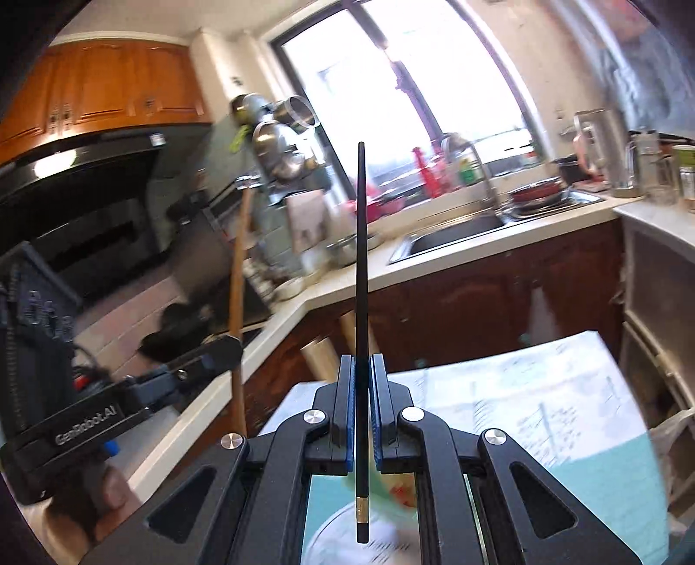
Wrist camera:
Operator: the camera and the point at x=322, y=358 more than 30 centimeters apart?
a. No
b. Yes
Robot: a
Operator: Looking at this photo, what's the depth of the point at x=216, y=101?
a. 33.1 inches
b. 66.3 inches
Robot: a
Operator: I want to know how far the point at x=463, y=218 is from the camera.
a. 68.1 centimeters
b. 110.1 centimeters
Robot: b
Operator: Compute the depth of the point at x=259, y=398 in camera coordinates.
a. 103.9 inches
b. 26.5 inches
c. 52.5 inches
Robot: b
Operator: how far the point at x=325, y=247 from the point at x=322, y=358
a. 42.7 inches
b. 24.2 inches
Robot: a
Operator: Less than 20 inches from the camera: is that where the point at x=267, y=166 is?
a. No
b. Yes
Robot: a
